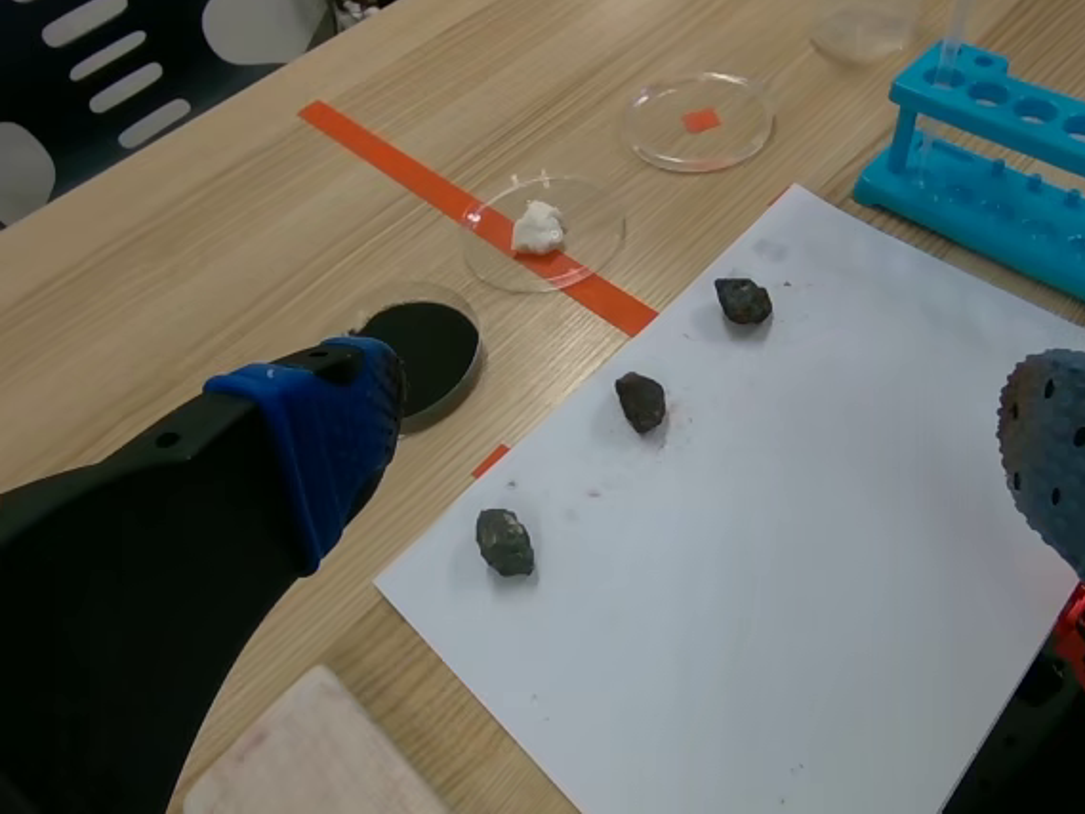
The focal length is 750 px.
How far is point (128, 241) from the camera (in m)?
0.46
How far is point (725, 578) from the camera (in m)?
0.29
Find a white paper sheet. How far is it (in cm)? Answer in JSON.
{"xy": [820, 605], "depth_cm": 28.5}
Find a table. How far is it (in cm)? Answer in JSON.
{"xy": [227, 262], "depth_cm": 44.0}
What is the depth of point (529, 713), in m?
0.27
